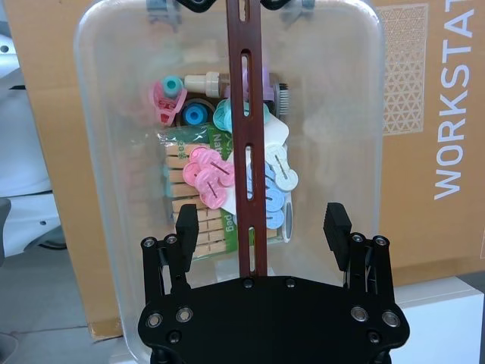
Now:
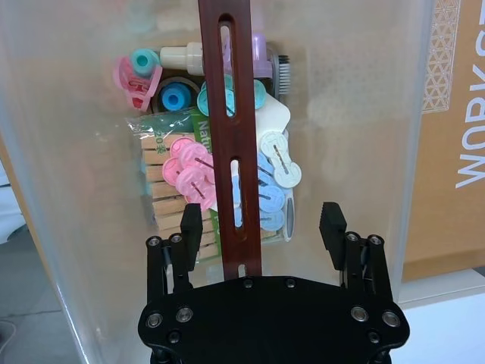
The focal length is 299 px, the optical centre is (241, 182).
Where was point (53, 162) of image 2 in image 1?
[88, 167]
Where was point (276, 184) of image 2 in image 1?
[277, 187]
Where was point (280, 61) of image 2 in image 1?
[281, 88]
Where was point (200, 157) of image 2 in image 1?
[215, 161]
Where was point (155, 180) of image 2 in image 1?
[176, 181]
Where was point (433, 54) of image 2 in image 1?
[406, 85]
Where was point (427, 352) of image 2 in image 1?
[417, 355]
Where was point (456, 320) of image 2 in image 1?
[443, 323]
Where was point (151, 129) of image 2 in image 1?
[174, 138]
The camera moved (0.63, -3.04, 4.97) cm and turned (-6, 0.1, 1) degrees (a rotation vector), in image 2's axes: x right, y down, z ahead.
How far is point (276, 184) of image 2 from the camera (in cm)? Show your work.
Same point in image 1: (277, 187)
Lens distortion: small
Corrected for the turn = (277, 187) rotated by (6, -0.1, -1) degrees = (276, 155)
Parallax in y = 155 − 184 = -29 px
Pixels from centre = 155 − 182 = -27 px
Depth = (focal length × move down − pixels from centre × move ahead) / parallax = (299 × (-3.04) − (-27) × 4.97) / (-29) = (-908.96 − (-134.19)) / (-29) = -774.77 / (-29) = 26.7 cm
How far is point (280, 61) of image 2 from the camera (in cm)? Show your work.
Same point in image 1: (281, 88)
Lens distortion: small
Corrected for the turn = (281, 88) rotated by (6, -0.1, -1) degrees = (280, 52)
Parallax in y = 52 − 61 = -9 px, too small to triangulate
Depth by eye ≈ 26.9 cm
